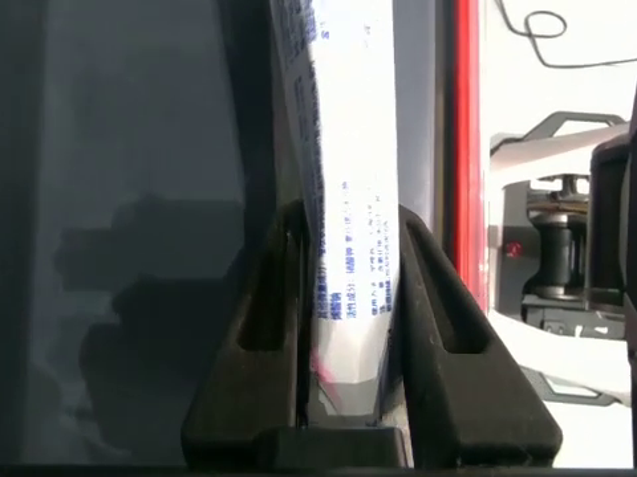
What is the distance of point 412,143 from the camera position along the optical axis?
14.7 centimetres

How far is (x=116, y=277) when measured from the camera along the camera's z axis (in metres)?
0.15

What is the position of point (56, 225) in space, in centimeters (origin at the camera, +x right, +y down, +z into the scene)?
(-9.4, -0.5, 15.3)

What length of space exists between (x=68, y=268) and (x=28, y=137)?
0.05 m

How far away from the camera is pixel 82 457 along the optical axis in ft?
0.49

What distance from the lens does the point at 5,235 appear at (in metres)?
0.15

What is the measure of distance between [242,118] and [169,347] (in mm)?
87

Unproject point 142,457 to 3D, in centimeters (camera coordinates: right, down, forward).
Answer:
(-6.3, 7.9, 15.1)

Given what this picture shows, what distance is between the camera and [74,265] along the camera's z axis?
6.03 inches

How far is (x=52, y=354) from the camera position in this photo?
152mm

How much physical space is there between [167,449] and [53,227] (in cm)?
9.0

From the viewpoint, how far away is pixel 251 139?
0.16 metres

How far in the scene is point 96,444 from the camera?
0.15 m

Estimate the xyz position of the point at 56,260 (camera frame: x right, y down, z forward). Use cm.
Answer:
(-9.4, 0.8, 15.3)

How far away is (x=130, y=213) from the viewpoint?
6.09 inches

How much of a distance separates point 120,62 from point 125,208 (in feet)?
0.18

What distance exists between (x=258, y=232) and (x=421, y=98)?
0.240ft

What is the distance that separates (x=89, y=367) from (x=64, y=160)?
2.97 inches
